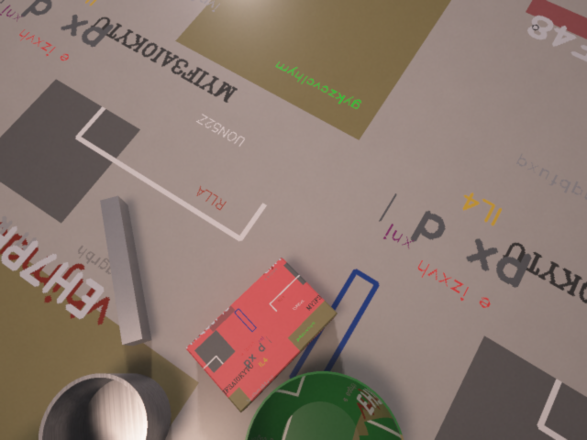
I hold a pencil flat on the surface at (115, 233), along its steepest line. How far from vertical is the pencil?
90 deg.
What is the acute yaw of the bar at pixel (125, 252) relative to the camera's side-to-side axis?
74 deg.
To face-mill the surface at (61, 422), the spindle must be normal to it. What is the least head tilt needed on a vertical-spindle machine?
89 deg.
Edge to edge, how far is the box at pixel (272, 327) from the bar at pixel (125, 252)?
3.1 cm.
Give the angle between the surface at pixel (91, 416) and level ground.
0 deg.
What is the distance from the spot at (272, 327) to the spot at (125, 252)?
11.4 cm.
